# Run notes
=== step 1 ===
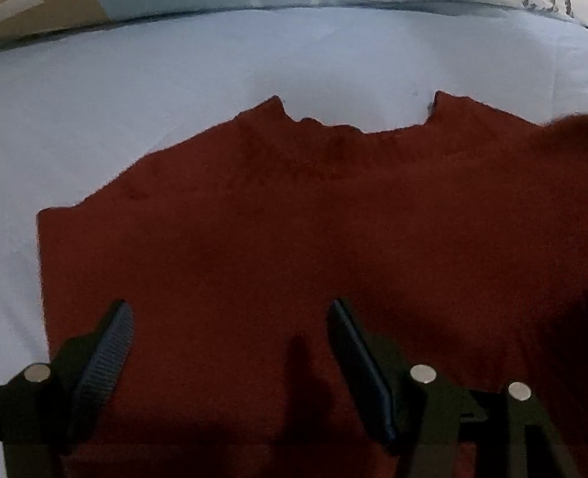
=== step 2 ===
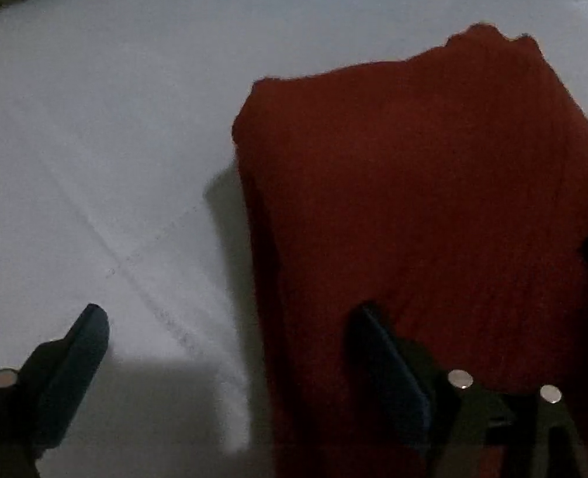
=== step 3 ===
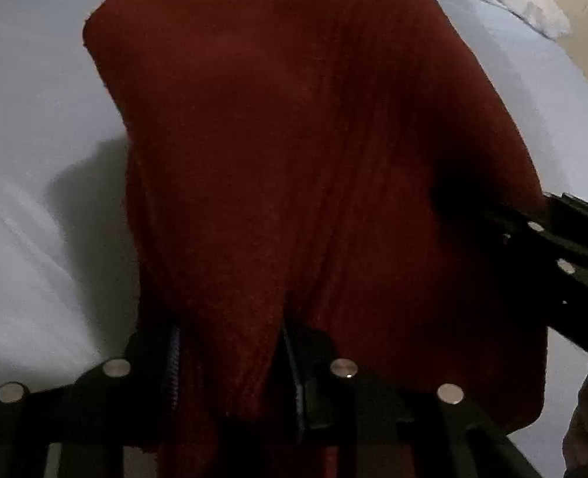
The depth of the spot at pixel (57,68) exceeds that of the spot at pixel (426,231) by 9.0 cm.
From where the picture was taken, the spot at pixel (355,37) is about 16.5 cm away.
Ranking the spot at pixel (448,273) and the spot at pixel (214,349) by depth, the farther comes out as the spot at pixel (448,273).
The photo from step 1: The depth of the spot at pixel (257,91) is 27.6 cm.
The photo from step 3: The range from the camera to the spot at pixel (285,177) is 13.3 cm.
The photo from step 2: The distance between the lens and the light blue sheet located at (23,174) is 19.6 cm.
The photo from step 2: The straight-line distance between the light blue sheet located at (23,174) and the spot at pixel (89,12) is 23.0 cm.
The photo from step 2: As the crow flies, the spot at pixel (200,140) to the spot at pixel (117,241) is 8.1 cm.
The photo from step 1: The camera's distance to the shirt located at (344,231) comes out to 18.8 cm.
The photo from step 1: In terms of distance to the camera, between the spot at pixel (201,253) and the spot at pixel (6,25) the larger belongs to the spot at pixel (6,25).
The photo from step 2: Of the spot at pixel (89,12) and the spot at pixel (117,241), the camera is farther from the spot at pixel (89,12).
